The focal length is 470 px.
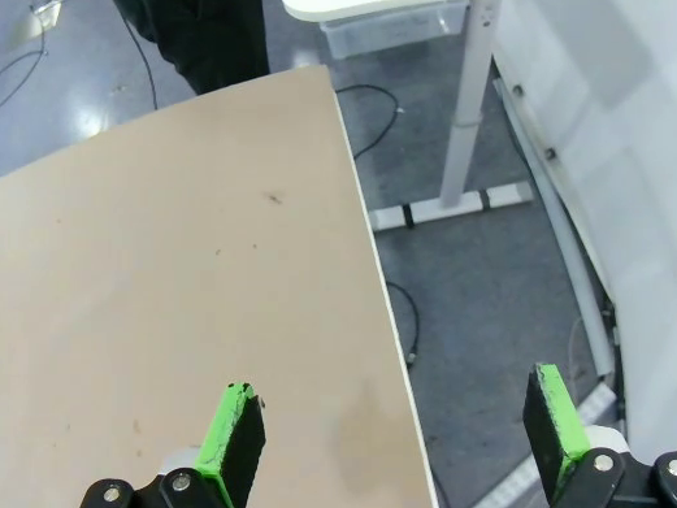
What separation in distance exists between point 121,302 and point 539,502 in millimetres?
1105

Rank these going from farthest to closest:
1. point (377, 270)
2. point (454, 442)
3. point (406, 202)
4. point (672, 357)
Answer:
point (406, 202) > point (454, 442) > point (672, 357) > point (377, 270)

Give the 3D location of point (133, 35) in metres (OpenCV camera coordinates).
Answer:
(-0.915, -0.974, 1.817)

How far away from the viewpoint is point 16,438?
1.168 ft

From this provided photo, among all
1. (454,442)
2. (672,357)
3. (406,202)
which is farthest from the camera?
(406,202)

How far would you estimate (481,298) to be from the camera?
1.204 metres

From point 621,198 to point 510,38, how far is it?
0.710 m

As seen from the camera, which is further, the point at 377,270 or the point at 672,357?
the point at 672,357

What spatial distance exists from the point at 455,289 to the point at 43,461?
3.465 feet

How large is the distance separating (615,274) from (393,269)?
1.920ft

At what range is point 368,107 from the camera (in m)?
1.492

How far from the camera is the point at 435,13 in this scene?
1.498 m

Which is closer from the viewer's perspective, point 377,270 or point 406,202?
point 377,270

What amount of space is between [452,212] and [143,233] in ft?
3.349

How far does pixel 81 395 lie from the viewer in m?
0.365

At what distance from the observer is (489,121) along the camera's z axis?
4.566 feet

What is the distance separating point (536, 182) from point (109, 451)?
127.6 cm

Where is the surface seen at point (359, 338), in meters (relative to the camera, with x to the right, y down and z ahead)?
(0.016, 0.065, 0.358)

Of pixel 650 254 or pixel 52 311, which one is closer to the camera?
pixel 52 311

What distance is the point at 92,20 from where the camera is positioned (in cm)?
191.6

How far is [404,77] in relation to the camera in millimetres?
1526

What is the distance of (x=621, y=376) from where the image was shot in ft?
3.362

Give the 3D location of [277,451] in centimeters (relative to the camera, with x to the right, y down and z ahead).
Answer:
(-4.7, 15.0, 33.7)
